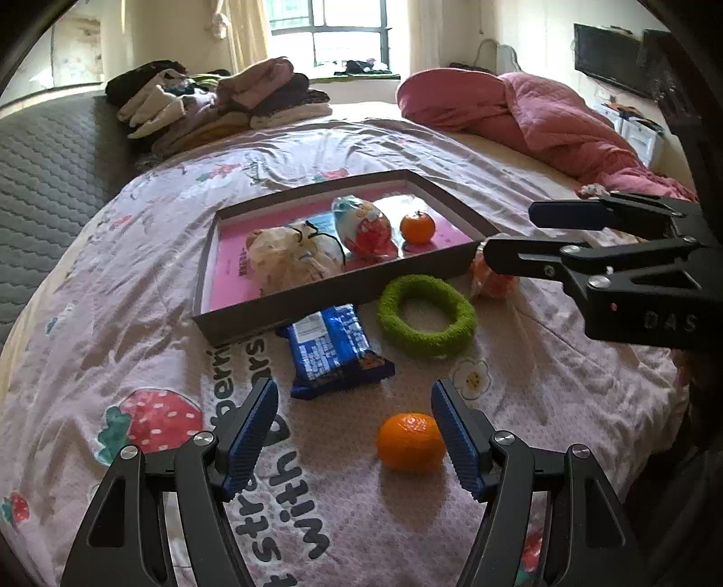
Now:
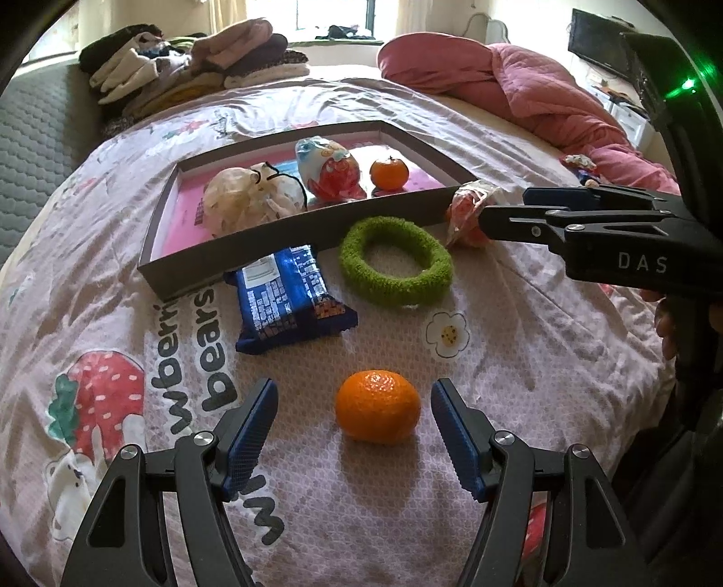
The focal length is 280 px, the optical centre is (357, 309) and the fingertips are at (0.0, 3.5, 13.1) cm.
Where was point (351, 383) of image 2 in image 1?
[391, 424]
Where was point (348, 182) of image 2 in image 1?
[381, 241]
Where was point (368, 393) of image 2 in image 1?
[404, 432]
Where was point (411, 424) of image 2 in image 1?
[439, 456]
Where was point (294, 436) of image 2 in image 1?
[340, 467]
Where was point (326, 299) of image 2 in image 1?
[369, 354]
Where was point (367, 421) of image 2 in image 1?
[401, 454]
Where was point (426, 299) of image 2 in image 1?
[453, 350]
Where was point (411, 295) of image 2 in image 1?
[440, 347]
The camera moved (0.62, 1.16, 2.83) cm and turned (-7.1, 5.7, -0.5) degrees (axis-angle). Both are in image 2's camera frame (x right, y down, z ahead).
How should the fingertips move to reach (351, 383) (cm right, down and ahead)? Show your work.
Match in image 1: (391, 424)
Lens distortion: too large to triangulate
Depth ≈ 12.8 cm
Right of the camera = (x - centre x) · depth / focal length = (351 - 357) · 12.8 / 280 = -0.3 cm
Down from the camera = (y - centre y) · depth / focal length = (383 - 309) · 12.8 / 280 = 3.4 cm
From the fingertips = (right, down, depth) - fingertips = (-0.3, 3.4, 12.8) - (0.0, 3.5, 13.1) = (-0.3, -0.1, -0.3) cm
Between the fingers? yes
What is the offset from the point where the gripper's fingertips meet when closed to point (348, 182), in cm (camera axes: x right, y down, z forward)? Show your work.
Match in image 1: (381, 241)
Lens distortion: too large to triangulate
Depth ≈ 21.6 cm
Right of the camera ≈ -0.7 cm
Down from the camera ≈ -10.6 cm
From the fingertips = (right, down, depth) - fingertips = (-0.7, -10.6, 21.6) - (0.0, 3.5, 13.1) = (-0.7, -14.1, 8.5) cm
Between the fingers? no
